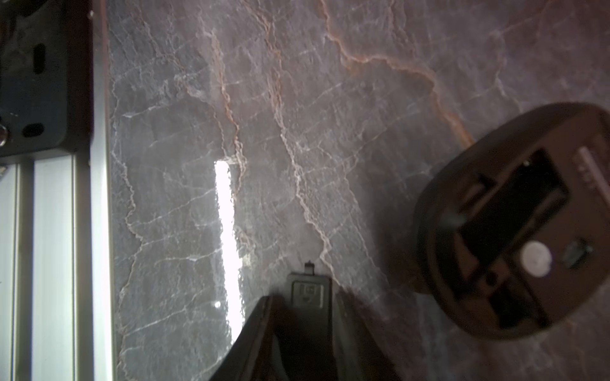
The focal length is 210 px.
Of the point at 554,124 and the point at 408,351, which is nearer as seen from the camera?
the point at 554,124

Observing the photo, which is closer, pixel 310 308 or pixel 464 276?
pixel 464 276

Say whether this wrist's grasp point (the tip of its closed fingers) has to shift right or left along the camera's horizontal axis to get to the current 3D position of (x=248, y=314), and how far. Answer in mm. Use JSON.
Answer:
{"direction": "left", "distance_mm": 25}

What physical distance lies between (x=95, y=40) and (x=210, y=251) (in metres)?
0.126

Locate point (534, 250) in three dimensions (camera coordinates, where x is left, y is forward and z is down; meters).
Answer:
(-0.075, 0.069, 0.019)

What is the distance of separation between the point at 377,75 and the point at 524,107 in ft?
0.241

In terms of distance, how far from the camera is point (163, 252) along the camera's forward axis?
0.103 meters

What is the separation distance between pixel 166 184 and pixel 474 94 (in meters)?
0.160

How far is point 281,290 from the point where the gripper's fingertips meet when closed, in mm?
12

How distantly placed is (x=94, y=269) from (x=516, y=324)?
17.5 cm

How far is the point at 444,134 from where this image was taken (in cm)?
10.5

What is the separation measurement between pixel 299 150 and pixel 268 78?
0.129 feet

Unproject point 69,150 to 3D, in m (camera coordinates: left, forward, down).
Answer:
(0.116, 0.106, -0.017)

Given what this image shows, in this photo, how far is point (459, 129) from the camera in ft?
0.345

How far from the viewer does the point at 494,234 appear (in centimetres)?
7.1

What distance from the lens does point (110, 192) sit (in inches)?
4.22

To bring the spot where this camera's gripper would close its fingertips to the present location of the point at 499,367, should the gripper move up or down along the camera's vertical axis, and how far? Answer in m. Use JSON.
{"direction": "down", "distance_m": 0.023}

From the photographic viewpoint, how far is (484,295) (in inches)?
2.68

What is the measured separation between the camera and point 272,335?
9.2 cm

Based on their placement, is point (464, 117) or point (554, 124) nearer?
point (554, 124)

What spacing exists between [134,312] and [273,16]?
155mm

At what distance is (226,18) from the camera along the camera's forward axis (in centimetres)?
11.6

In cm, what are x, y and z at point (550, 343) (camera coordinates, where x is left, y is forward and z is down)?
(-10.9, 9.4, 6.4)

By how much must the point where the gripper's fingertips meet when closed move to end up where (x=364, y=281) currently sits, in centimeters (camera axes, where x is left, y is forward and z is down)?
(-2.9, 0.4, -1.0)

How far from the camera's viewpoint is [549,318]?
0.068m
